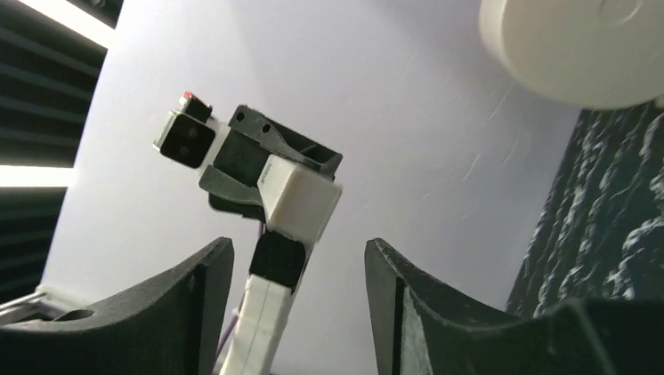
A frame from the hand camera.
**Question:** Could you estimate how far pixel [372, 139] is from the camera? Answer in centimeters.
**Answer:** Its depth is about 76.9cm.

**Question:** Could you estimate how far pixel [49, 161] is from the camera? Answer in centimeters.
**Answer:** Its depth is about 199.7cm.

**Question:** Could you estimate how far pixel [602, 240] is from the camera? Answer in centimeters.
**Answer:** Its depth is about 52.9cm.

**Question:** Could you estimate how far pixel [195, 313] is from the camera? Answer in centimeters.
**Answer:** Its depth is about 10.0cm.

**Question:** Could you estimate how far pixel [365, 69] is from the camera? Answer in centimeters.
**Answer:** Its depth is about 76.6cm.

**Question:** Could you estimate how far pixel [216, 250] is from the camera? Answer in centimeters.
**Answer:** Its depth is about 12.8cm.

